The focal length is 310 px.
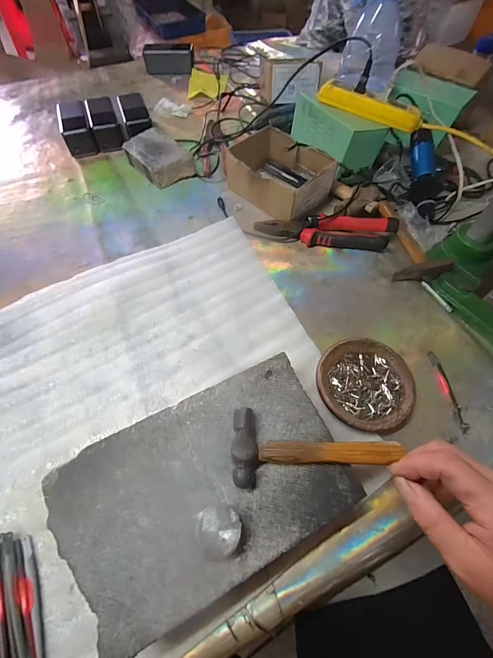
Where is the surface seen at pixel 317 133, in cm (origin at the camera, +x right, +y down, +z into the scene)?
(13.1, -36.2, 57.5)

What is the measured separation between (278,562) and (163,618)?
0.11 m

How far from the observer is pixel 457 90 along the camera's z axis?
0.60m

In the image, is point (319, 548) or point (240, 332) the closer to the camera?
point (319, 548)

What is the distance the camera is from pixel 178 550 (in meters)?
0.24

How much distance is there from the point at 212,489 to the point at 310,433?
10.1cm

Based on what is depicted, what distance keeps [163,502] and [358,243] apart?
43.9 cm

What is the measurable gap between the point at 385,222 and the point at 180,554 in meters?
0.51

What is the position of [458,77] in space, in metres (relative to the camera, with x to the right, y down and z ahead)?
(0.447, -0.530, 0.653)

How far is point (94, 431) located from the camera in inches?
13.34

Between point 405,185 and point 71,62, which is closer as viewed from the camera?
point 405,185

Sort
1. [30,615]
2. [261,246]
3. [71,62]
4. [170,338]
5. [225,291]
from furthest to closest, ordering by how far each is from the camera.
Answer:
1. [71,62]
2. [261,246]
3. [225,291]
4. [170,338]
5. [30,615]

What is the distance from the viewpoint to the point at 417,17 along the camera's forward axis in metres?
0.78

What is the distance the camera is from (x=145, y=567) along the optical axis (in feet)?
0.78

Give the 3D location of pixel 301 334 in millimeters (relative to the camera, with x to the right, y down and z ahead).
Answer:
(73, 8, 414)

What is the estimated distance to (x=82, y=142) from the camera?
62.2 centimetres

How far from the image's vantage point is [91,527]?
251 millimetres

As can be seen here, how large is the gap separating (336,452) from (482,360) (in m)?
0.27

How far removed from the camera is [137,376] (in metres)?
0.38

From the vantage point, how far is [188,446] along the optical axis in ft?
0.93

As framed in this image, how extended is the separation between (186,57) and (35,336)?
843 mm

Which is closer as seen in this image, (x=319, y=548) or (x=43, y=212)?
(x=319, y=548)

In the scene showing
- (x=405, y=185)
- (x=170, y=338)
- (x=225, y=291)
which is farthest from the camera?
(x=405, y=185)
